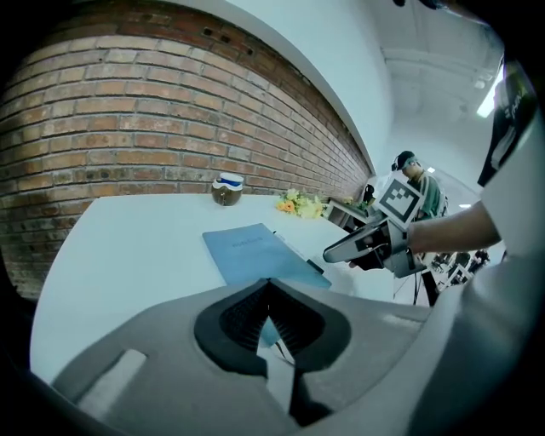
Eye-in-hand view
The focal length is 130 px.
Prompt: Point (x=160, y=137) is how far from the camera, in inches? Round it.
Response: Around 13 in.

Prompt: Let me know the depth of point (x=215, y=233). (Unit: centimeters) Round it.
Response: Around 25 cm.

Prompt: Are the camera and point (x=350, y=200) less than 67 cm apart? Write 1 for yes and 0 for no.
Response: 0

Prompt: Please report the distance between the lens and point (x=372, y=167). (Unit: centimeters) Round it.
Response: Around 183 cm.

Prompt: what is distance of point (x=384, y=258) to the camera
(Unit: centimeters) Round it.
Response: Around 18 cm.

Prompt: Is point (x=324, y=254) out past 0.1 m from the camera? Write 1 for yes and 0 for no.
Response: 1

